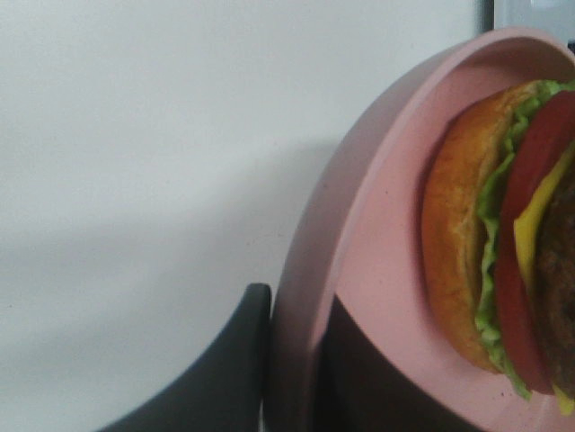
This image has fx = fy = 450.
Tell me how far into the scene the surface at <312, 120> sits, measured from the camera. Report lengths in cm. Tell me briefly.
Answer:
27.5 cm, roughly.
What's the distance to the surface at <305, 265> from the camera position? Report lengths in cm. Tell me briefly.
Answer:
9.3 cm.
What's the range from the camera to the surface at <464, 409>? Report lengths in cm. Tell me briefly.
Answer:
I'd say 15.7 cm.
How much distance separates the camera from the surface at <429, 23>? Report lengths in cm. Tell me briefly.
Answer:
Approximately 31.5 cm.
Camera-to-surface at <261, 196> range? Report lengths in cm. Tell me briefly.
Answer:
Roughly 26.4 cm.
Estimate depth: the surface at <375, 292>. Report lengths in cm. Tell me briefly.
Answer:
Estimated at 13.4 cm.
Can you tell if the surface at <204, 177> is more than 10 cm away from the camera? Return a boolean.
Answer:
true
